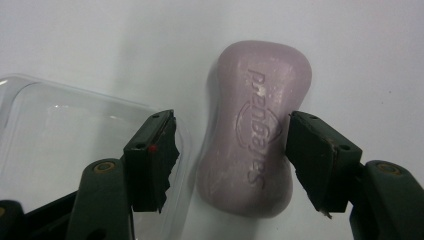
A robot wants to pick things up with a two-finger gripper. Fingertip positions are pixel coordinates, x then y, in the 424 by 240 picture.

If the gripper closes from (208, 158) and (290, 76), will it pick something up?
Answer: No

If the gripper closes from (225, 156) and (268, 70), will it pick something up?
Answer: No

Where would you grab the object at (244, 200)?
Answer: [[199, 117], [297, 135]]

